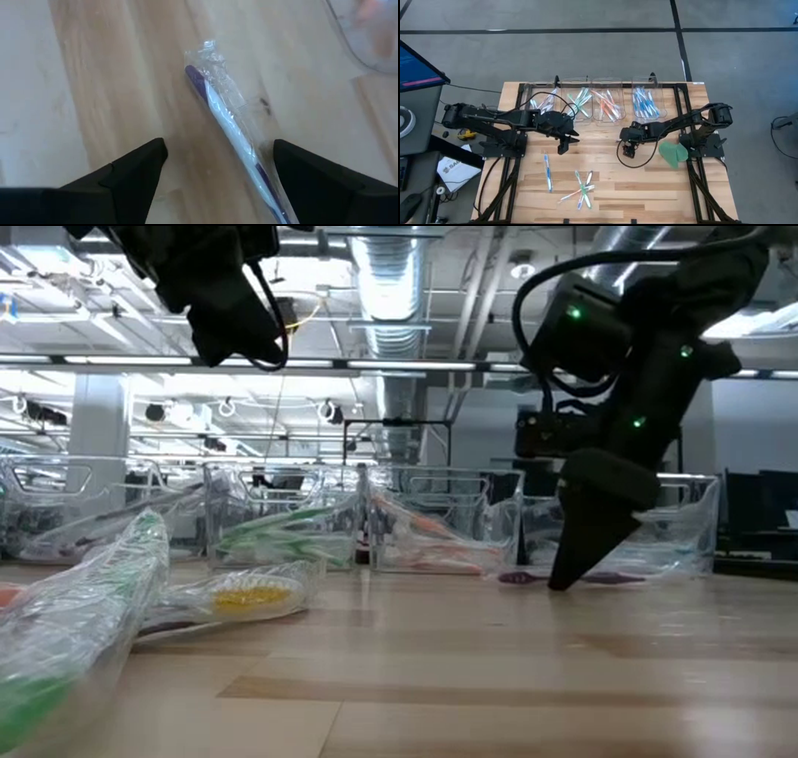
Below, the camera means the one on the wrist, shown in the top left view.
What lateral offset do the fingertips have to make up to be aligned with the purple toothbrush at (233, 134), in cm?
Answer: right by 0.6
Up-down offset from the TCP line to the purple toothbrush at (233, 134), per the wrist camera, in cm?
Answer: up by 1.3
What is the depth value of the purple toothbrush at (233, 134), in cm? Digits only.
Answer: 9.5
